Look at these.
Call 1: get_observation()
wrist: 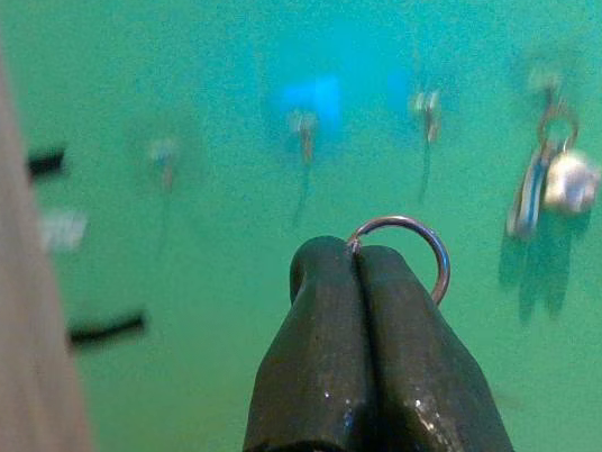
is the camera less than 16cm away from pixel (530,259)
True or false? false
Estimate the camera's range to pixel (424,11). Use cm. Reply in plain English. I'd estimate 29.9cm.
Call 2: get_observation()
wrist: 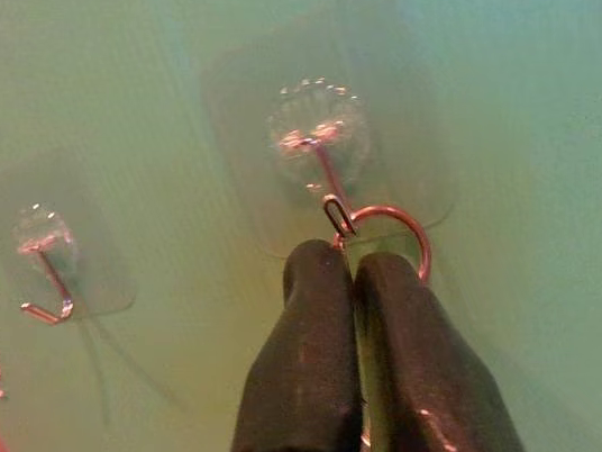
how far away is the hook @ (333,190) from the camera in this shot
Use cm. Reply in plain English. I'd estimate 11.4cm.
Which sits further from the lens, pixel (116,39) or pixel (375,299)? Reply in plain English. Pixel (116,39) is the more distant one.
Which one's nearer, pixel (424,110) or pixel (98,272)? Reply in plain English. That's pixel (424,110).
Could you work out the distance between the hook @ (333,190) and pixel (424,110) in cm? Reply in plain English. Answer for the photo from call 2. roughly 2.9cm
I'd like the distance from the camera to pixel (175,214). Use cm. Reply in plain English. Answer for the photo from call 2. It's about 13.4cm away.
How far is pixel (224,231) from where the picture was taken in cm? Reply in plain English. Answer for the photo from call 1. It's roughly 31.3cm from the lens.
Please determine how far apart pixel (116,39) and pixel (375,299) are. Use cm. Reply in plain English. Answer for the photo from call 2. Somewhere around 9.5cm.
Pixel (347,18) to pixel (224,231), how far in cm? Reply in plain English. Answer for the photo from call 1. ~16.4cm
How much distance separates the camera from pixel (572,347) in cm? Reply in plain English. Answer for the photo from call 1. It's about 32.9cm away.
